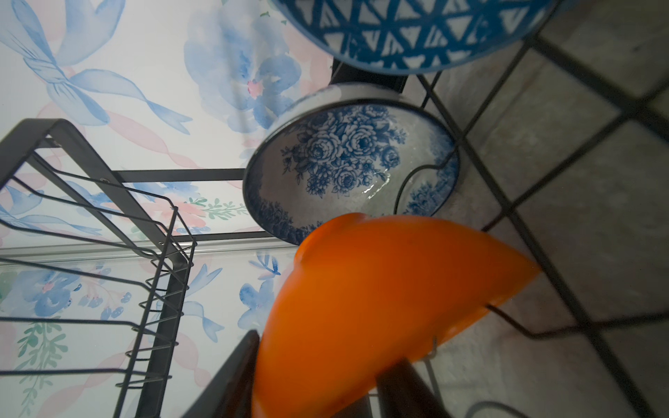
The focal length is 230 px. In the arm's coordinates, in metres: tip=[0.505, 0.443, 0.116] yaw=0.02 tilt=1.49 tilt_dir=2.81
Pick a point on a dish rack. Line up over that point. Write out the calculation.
Dish rack: at (43, 128)
Where the gripper would land: (521, 329)
Offset right in the picture ≈ -0.061 m
Offset up in the picture ≈ 0.089 m
Picture right, in the arm's axes = (cos(yaw), sin(yaw)) = (cos(0.02), sin(0.02)) = (1.000, 0.020)
Picture up, in the arm's axes = (-sin(yaw), cos(yaw)) = (-0.020, 1.000)
Move = offset right * picture right + offset up * picture up = -0.061 * (1.000, 0.020) + 0.089 * (-0.020, 1.000) = (-0.063, 0.088) m
Target = tip + move = (0.505, 0.443) + (-0.063, 0.088) = (0.442, 0.531) m
Distance to move = sqrt((-0.063)^2 + 0.088^2) = 0.108 m
Already lined up (within 0.02 m)? 0.108 >= 0.02, so no
